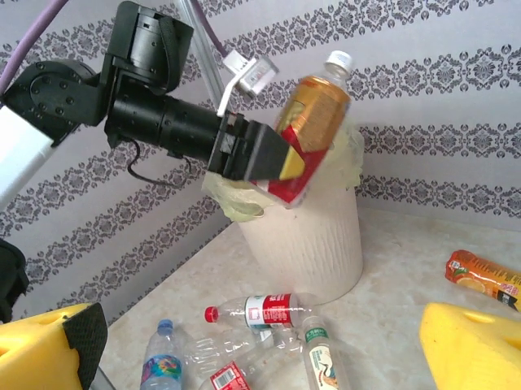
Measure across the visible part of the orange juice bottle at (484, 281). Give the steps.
Actual size ≈ 5.4 cm
Opposite edges: (480, 291), (493, 263)
Size in the image = √((493 - 480)² + (291 - 263)²) = 31 px
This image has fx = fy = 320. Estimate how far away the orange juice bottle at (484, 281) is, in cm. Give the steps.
Distance = focal length × actual size / size in the image = 320 × 5.4 / 31 = 55.7 cm
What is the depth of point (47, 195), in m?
0.721
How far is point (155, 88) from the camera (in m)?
0.311
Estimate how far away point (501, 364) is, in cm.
6.4
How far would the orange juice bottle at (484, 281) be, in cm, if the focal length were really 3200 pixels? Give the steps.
Distance = focal length × actual size / size in the image = 3200 × 5.4 / 31 = 557.4 cm
